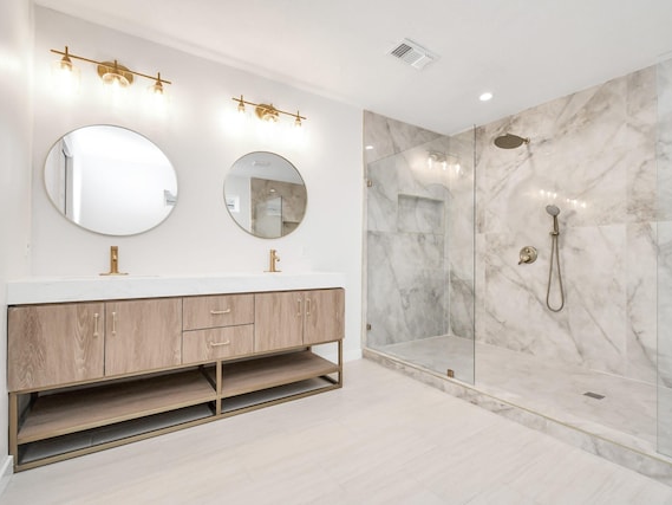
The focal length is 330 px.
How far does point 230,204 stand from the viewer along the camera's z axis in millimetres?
2659

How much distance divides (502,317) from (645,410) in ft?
5.13

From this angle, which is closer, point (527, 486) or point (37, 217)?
point (527, 486)

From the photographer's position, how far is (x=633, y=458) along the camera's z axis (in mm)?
1551

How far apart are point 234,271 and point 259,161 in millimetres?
933

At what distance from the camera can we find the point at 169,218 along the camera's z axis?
2.42m

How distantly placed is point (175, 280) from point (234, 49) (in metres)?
1.76

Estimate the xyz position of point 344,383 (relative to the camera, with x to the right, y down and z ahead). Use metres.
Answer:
(0.07, 1.06, 2.69)

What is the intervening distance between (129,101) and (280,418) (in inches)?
91.8

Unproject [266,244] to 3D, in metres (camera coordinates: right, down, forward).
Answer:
(-0.58, -0.07, 2.82)

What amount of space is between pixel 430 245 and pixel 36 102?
2949mm

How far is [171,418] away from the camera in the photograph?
2108 mm

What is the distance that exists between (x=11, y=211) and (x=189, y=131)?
119cm

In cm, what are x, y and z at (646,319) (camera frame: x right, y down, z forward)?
(242, 52, 249)

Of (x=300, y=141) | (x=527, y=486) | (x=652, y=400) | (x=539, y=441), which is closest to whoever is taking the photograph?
(x=527, y=486)

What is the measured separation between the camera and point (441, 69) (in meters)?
2.67

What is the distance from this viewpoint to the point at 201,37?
237cm

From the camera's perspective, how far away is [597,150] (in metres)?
2.81

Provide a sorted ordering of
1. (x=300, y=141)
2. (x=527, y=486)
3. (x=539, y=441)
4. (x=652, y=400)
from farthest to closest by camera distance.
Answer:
1. (x=300, y=141)
2. (x=652, y=400)
3. (x=539, y=441)
4. (x=527, y=486)

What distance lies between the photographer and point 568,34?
219 cm

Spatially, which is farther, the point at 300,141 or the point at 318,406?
the point at 300,141

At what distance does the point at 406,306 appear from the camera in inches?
128
